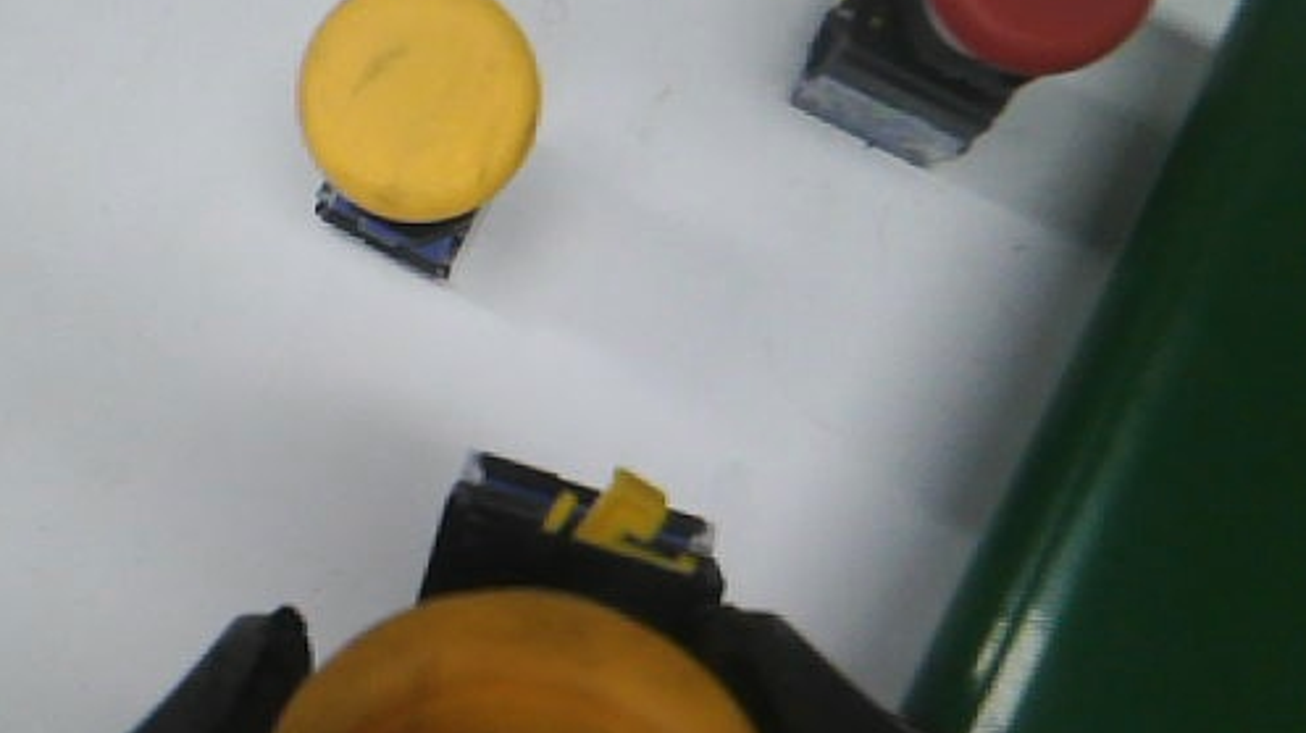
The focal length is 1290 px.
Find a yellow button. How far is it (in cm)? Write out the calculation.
Position in the image: (421, 80)
Endpoints: (314, 151), (526, 45)
Span in the image = √((526 - 314)² + (151 - 45)²) = 237 px
Physical span ≈ 3.7 cm
Depth = focal length · physical span / span in the image = 1290 · 3.7 / 237 = 20.1 cm
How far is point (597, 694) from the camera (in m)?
0.085
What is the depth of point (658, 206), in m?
0.277
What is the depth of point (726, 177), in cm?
27.8
